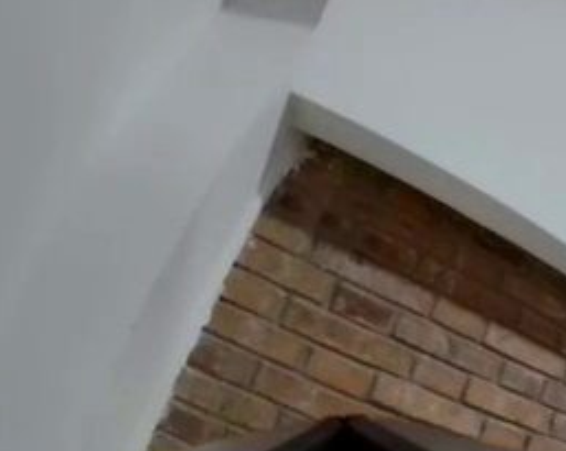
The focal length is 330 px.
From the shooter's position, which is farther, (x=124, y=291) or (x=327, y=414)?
(x=327, y=414)

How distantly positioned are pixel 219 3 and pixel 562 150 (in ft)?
2.04

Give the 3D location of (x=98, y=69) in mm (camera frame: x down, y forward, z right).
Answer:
(-160, 311, -190)

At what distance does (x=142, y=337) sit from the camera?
1.203ft

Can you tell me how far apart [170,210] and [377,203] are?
0.38m

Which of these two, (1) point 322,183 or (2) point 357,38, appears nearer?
(2) point 357,38

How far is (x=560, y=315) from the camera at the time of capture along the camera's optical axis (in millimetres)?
541

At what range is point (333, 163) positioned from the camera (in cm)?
61.9

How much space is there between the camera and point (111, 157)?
1.229 feet

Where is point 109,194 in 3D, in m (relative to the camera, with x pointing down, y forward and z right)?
(-0.037, 0.362, -0.196)

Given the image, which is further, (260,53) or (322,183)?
(322,183)

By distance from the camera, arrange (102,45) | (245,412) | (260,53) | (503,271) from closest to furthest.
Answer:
(102,45) < (260,53) < (245,412) < (503,271)

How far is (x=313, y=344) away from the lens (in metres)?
0.52

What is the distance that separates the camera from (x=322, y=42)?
0.49m

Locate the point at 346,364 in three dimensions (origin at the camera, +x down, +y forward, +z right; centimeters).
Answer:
(23.2, 51.3, 10.3)

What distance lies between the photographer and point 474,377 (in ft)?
1.66

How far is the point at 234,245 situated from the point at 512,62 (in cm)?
62.1

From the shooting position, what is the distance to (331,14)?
1.671ft

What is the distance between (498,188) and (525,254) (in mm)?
248

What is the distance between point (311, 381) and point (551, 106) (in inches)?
26.57

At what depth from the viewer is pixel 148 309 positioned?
362 mm

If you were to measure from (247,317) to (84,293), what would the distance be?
268 millimetres

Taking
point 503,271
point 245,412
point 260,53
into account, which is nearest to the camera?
point 260,53
